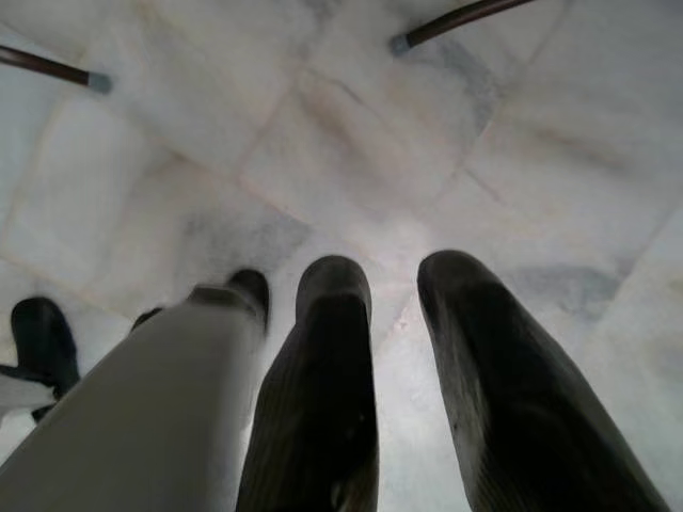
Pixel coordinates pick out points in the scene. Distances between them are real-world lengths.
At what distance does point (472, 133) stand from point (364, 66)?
0.186 meters

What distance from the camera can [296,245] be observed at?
0.627m

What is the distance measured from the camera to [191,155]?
615mm

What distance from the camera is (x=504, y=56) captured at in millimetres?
634

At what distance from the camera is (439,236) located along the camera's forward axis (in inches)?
25.31

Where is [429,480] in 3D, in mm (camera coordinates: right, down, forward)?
(133, 345, 649)

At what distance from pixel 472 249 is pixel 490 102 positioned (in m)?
0.219

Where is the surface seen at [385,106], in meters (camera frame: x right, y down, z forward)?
(0.064, -0.212, 0.628)

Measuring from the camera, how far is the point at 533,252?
0.656 m

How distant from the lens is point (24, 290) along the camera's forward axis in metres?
0.609

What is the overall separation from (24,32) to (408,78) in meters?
0.536

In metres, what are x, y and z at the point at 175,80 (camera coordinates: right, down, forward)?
(-0.235, -0.242, 0.608)

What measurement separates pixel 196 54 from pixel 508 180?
0.488 metres

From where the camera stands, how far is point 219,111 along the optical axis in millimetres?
614

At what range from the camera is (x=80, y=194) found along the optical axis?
0.608 m

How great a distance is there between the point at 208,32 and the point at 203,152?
0.168 m

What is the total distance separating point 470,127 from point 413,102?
0.301 feet

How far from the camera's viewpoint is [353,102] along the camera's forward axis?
625 millimetres
